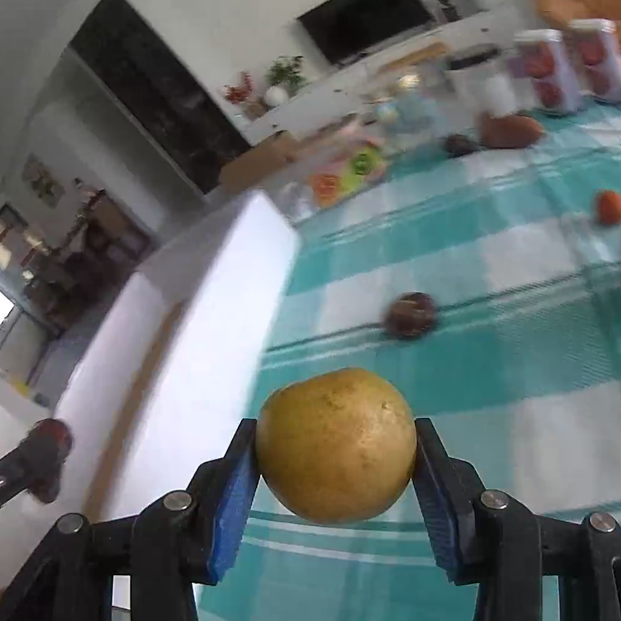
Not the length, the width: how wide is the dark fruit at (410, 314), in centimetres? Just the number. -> 4.5
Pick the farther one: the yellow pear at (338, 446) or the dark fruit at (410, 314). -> dark fruit
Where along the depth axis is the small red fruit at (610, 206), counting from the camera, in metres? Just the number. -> 0.239
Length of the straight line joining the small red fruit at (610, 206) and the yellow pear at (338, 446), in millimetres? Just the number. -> 305
